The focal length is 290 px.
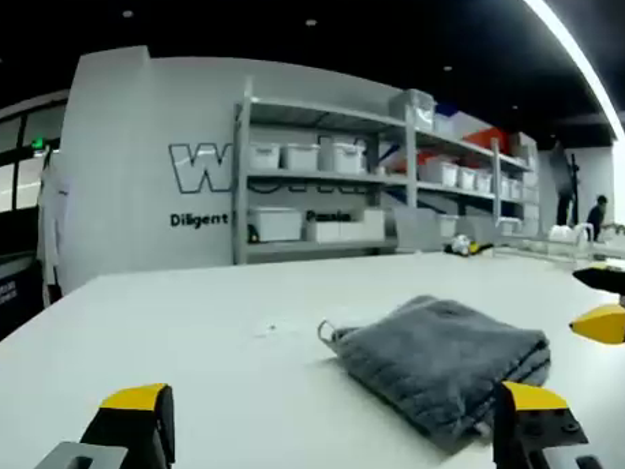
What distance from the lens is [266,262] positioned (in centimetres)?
262.5

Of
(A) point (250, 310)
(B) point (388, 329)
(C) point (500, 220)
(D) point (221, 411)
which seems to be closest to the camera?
(D) point (221, 411)

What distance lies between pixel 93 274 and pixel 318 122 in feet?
8.146

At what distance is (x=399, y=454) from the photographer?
14.6 cm

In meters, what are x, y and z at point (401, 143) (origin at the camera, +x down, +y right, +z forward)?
(-1.098, 1.042, 3.225)

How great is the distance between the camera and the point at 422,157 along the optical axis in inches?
135.35

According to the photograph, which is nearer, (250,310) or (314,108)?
(250,310)

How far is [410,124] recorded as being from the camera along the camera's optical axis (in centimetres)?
248.8

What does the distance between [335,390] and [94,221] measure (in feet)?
8.614

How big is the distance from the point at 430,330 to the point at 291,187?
262.4 centimetres

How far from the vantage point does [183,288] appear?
0.643 meters

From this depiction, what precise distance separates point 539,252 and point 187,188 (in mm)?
2599

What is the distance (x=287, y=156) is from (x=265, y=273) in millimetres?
1652

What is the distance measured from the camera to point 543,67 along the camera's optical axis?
2.118 m

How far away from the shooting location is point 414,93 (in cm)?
260.7

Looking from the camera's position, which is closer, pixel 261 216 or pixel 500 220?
pixel 261 216

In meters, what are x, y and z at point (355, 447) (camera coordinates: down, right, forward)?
(0.146, 0.028, 0.158)

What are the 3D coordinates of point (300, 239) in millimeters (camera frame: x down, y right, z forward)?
(42, -105, 2618)

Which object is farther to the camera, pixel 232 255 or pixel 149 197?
pixel 232 255

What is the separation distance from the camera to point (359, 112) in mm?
2362

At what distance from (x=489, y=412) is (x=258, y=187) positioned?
8.714 feet

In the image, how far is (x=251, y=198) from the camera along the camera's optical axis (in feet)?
8.705

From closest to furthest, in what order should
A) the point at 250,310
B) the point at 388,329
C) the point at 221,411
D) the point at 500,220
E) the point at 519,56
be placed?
the point at 221,411, the point at 388,329, the point at 250,310, the point at 519,56, the point at 500,220
